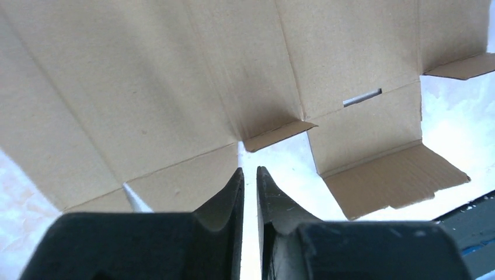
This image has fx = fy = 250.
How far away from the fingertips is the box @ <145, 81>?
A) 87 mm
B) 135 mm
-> A
